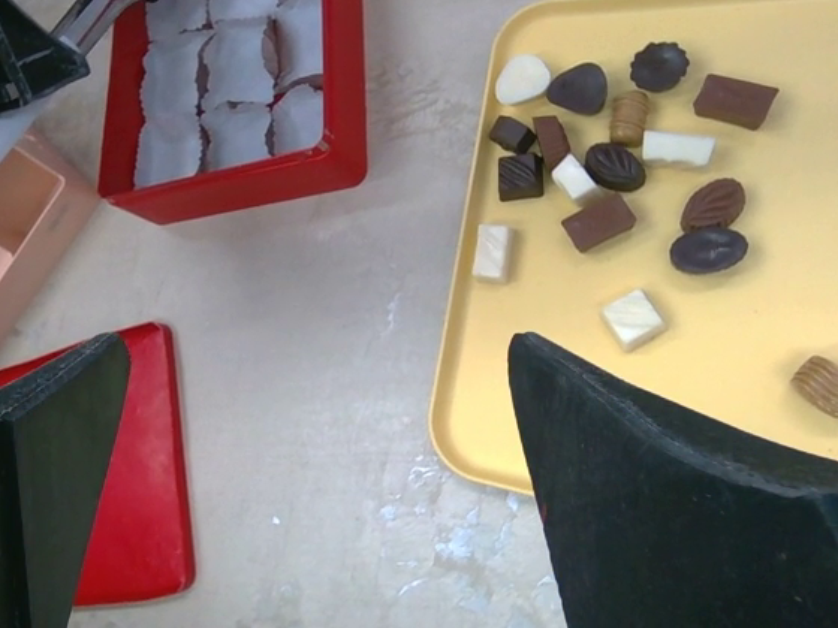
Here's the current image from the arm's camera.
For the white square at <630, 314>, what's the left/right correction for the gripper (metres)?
right 0.168 m
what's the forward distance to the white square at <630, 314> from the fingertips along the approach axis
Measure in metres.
0.123 m
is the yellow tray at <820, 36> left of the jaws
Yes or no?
no
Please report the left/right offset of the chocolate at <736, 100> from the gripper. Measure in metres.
right 0.227 m
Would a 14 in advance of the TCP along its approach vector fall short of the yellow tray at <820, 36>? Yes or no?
no
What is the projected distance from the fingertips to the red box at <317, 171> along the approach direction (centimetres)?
25.0 cm
